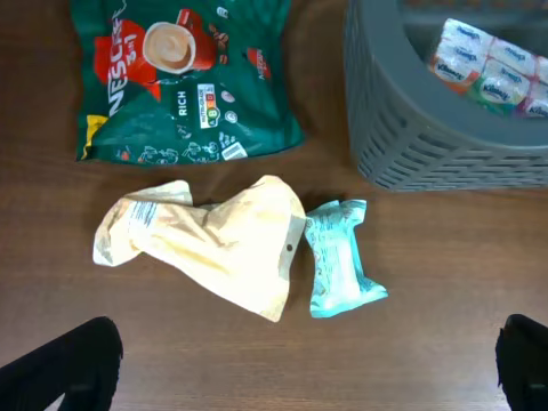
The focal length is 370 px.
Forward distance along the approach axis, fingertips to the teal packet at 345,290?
Around 23.0 cm forward.
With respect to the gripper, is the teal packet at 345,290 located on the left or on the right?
Pretty sure it's right.
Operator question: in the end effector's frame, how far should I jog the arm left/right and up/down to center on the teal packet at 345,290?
The gripper should go 2.3 cm right and 17.0 cm down.
